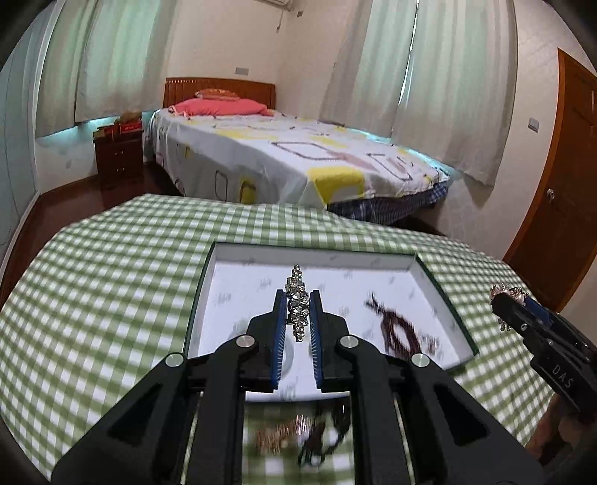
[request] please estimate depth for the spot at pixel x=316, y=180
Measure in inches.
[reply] I'd estimate 20.7in.
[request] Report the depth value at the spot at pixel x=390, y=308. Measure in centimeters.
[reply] The depth is 29.6cm.
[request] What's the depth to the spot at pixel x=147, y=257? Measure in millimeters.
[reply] About 295mm.
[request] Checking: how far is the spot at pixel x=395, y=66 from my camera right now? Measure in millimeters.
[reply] Roughly 1306mm from the viewpoint.
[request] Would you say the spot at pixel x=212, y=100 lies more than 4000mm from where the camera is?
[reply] no
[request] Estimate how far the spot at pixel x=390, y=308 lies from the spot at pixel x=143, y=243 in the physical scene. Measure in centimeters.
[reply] Roughly 39.7cm in a straight line.
